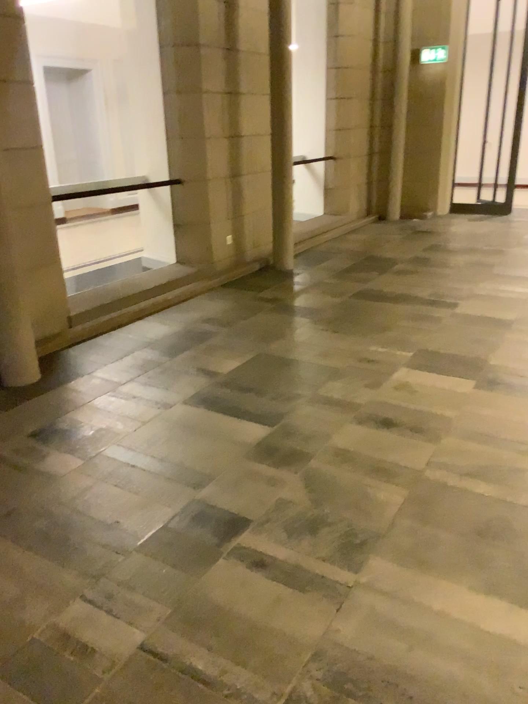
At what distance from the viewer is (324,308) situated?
4.78 m

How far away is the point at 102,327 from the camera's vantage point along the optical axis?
14.3 ft

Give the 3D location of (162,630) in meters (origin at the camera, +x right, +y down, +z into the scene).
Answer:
(-0.30, 0.86, 1.76)

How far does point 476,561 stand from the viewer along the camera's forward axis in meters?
2.02

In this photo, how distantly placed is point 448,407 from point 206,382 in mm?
1383

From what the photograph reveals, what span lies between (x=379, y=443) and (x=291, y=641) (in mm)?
1242

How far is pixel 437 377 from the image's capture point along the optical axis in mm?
3467

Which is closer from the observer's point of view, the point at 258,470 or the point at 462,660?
the point at 462,660

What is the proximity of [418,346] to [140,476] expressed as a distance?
7.11 ft

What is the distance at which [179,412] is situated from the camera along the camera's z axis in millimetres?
3119

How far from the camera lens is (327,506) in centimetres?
234

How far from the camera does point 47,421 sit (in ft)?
10.0

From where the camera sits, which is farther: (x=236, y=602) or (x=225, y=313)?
(x=225, y=313)

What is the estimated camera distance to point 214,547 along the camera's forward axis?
212 cm

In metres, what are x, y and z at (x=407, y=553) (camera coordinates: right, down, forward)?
(0.51, 0.74, 2.07)

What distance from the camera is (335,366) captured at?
145 inches

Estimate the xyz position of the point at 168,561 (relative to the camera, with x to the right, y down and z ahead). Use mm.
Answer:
(-334, 762, 2049)

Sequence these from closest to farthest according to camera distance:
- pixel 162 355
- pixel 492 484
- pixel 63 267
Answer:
1. pixel 492 484
2. pixel 162 355
3. pixel 63 267

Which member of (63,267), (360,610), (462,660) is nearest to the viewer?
(462,660)

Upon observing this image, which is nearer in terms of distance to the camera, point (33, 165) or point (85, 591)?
point (85, 591)

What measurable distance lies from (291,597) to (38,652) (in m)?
0.78

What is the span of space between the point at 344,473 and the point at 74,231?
3251 mm

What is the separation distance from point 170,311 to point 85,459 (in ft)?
7.40
